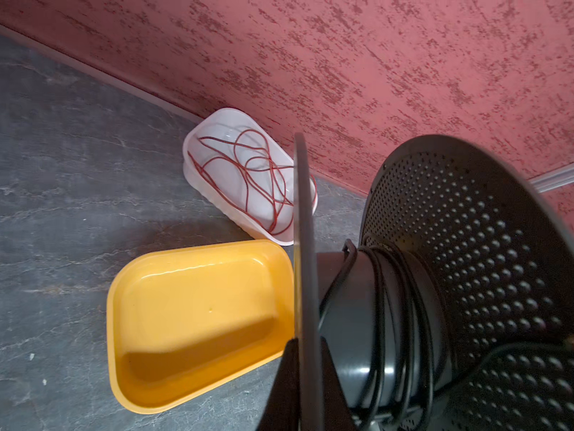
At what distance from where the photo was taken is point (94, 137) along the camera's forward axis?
382 mm

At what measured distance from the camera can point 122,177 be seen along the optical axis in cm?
38.4

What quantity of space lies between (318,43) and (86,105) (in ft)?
1.18

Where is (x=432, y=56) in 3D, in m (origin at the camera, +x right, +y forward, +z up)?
(0.223, 0.351, 0.226)

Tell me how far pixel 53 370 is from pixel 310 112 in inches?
19.52

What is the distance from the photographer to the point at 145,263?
1.051ft

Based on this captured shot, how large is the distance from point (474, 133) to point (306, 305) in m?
0.59

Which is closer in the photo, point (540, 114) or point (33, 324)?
point (33, 324)

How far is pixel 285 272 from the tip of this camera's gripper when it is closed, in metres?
0.33

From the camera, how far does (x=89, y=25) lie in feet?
1.22

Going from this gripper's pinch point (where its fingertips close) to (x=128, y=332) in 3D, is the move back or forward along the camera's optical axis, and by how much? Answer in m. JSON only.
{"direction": "forward", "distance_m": 0.233}

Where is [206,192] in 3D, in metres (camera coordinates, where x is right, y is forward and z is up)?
(-0.129, 0.408, 0.035)

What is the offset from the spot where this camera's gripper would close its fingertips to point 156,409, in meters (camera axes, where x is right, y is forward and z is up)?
(-0.143, 0.175, -0.141)

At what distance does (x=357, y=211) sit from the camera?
2.156 ft

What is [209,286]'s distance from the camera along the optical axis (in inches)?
15.52

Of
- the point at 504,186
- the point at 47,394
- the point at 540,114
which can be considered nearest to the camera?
the point at 504,186

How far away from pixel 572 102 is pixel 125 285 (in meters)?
0.78

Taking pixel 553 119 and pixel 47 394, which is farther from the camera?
pixel 553 119

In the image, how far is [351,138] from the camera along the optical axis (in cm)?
52.2

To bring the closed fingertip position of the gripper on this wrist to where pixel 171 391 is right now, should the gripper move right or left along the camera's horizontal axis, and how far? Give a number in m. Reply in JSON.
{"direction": "left", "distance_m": 0.142}

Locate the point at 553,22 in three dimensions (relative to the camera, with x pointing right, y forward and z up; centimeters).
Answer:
(35.8, 29.6, 24.2)

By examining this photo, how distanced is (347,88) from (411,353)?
41.2 cm

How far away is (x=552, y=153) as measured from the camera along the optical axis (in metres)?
0.53

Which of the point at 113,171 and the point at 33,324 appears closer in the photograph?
the point at 33,324

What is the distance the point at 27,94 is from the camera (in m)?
0.36

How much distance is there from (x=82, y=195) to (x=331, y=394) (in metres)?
0.41

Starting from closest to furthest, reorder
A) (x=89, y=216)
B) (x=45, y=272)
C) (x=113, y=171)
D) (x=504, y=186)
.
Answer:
1. (x=504, y=186)
2. (x=45, y=272)
3. (x=89, y=216)
4. (x=113, y=171)
